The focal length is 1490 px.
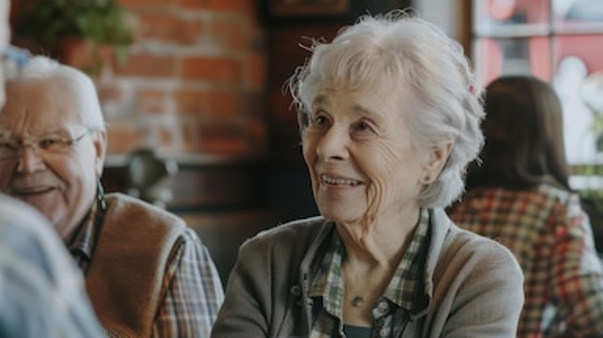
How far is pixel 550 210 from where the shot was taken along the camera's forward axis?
342 cm

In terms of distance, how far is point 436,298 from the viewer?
1956 millimetres

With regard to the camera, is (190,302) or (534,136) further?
(534,136)

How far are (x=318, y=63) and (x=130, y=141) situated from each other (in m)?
3.02

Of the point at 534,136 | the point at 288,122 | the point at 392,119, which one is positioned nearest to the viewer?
the point at 392,119

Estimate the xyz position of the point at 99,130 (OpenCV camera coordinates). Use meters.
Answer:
(-0.34, -0.06, 2.47)

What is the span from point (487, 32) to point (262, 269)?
3444 millimetres

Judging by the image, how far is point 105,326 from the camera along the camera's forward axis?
2.27 metres

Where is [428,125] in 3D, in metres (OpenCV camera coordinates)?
(0.18, -0.06, 2.10)

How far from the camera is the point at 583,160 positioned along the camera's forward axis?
5.07 metres

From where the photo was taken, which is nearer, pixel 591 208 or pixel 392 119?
pixel 392 119

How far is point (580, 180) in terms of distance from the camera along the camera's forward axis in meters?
4.99

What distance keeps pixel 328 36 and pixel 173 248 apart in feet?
10.8

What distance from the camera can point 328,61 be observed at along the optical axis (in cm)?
209

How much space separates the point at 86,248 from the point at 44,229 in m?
1.31

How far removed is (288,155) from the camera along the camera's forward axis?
18.6 feet

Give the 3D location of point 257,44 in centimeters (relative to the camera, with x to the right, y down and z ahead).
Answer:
(-17, -47, 568)

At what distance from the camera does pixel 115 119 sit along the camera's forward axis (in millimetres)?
5016

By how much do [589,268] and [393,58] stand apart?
146cm

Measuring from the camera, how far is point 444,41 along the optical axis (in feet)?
6.93

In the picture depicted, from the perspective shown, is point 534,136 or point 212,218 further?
point 212,218

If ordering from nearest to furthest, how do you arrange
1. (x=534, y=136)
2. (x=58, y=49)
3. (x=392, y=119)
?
(x=392, y=119) < (x=534, y=136) < (x=58, y=49)

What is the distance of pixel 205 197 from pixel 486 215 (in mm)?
2063
